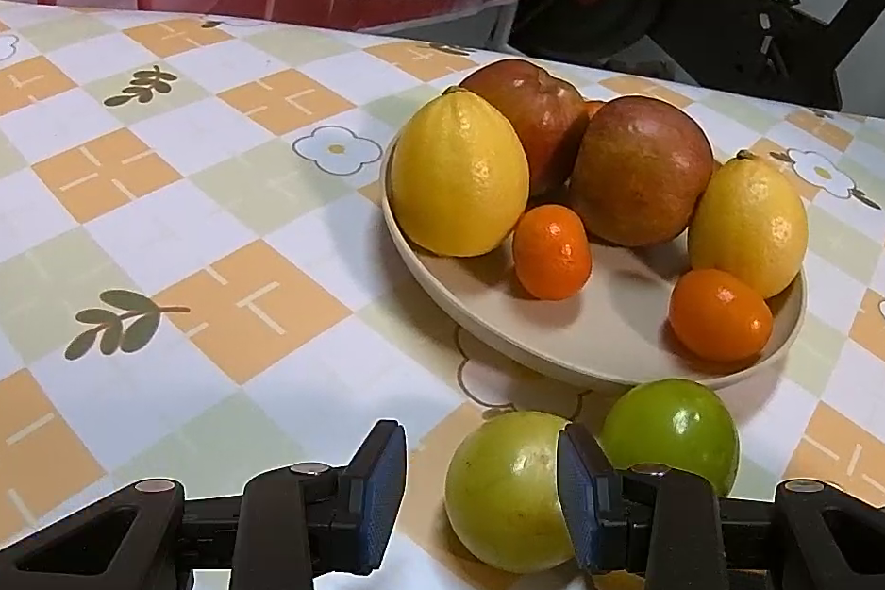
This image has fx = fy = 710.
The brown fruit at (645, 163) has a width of 5.6 centimeters.
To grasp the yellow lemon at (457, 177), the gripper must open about 5.7 centimeters.
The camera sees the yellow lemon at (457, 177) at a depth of 26.3 centimeters.
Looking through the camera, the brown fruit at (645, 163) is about 28.7 centimeters away.
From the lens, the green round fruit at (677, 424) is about 20.8 centimeters away.
